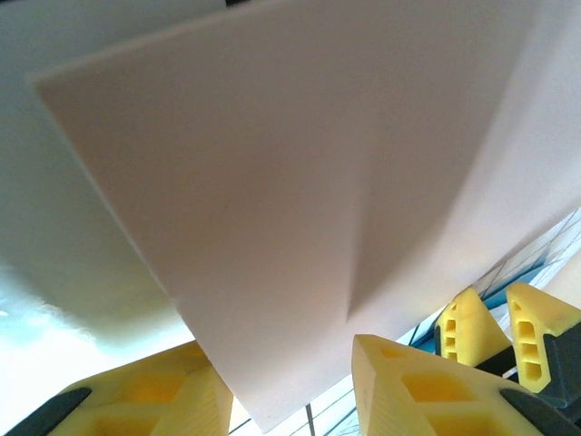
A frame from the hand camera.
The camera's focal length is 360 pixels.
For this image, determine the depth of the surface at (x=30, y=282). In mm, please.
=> approximately 65 mm
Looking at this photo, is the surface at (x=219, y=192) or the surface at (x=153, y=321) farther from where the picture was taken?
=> the surface at (x=153, y=321)
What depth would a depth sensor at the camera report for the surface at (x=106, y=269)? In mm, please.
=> approximately 73 mm
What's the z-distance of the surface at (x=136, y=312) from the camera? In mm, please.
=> approximately 85 mm
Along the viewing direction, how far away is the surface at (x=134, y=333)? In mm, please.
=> approximately 90 mm
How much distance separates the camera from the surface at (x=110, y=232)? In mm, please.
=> approximately 68 mm
